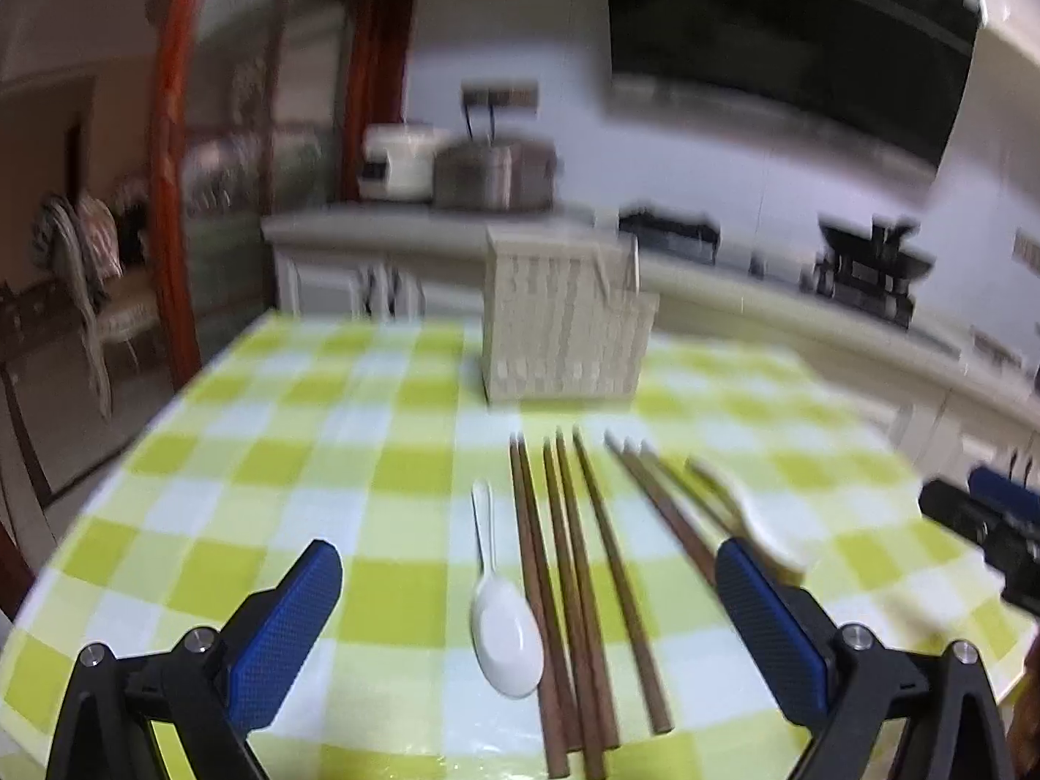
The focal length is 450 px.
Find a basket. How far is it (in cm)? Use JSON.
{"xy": [569, 313], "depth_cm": 37.1}
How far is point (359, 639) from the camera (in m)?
0.197
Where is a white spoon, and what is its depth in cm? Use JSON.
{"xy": [508, 644], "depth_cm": 19.2}
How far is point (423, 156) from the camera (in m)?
1.022
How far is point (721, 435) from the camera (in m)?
0.406
